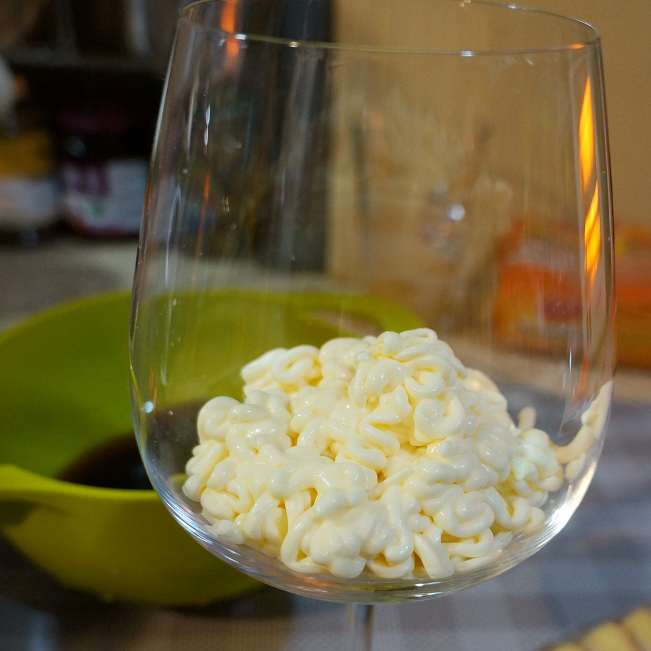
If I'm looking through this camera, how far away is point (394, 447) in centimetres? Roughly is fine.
19
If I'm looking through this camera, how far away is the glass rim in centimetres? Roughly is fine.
18
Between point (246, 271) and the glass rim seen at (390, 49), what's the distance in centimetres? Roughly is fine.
6
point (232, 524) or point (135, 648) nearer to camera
point (232, 524)
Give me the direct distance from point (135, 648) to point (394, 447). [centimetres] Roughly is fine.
11
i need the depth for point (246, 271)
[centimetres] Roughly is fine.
23
